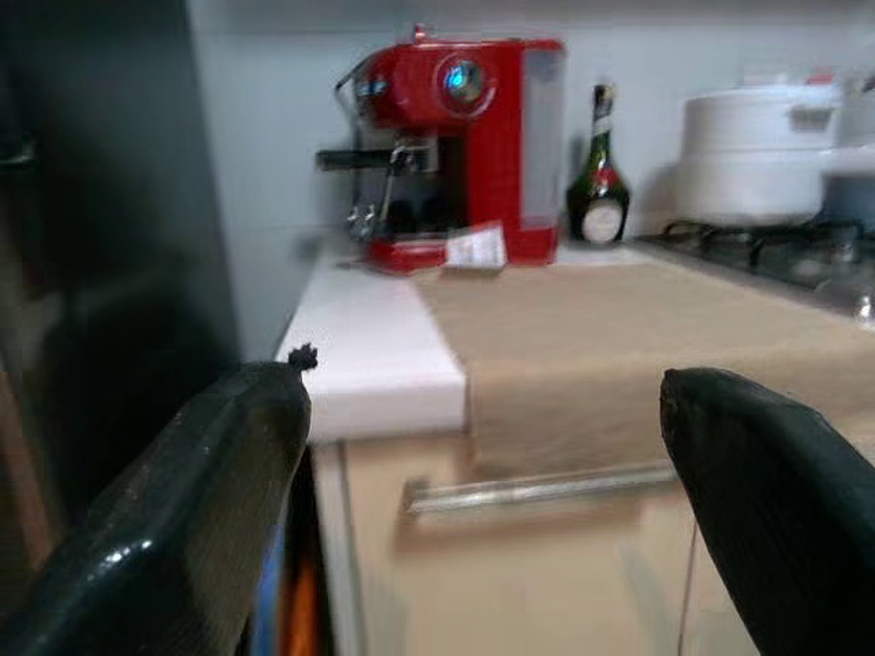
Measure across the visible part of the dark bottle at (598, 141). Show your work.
True size ≈ 23.3 cm
Endpoints: (598, 85), (598, 243)
Size in the image = 243 - 85 = 158 px
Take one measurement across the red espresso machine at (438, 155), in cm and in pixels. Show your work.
True size ≈ 25.9 cm
Endpoints: (436, 264), (442, 40)
Size in the image = √((442 - 436)² + (264 - 40)²) = 224 px
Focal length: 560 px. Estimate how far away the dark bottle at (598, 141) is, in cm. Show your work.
Depth = focal length · true size / size in the image = 560 · 23.3 / 158 = 82.6 cm
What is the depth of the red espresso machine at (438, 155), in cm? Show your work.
Depth = focal length · true size / size in the image = 560 · 25.9 / 224 = 64.8 cm
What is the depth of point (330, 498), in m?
0.404
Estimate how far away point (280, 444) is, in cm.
8.6
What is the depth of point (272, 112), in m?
0.841
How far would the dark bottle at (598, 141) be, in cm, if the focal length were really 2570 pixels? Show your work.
Depth = focal length · true size / size in the image = 2570 · 23.3 / 158 = 379.0 cm
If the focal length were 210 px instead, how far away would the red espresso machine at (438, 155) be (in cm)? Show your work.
Depth = focal length · true size / size in the image = 210 · 25.9 / 224 = 24.3 cm
